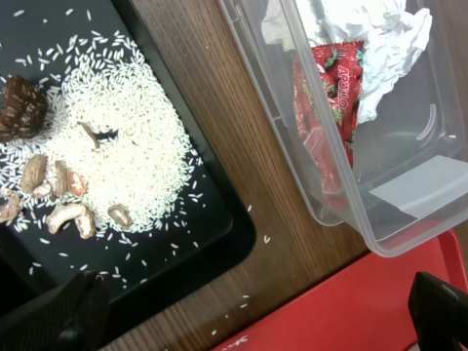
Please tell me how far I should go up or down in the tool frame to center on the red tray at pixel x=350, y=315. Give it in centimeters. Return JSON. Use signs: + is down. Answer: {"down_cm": 21.7}
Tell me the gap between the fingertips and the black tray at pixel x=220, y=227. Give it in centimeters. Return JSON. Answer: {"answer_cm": 19.0}
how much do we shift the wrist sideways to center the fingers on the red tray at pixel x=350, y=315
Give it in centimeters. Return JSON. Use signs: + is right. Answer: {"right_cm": 10.0}
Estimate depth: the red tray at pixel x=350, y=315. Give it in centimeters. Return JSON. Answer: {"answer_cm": 34.6}
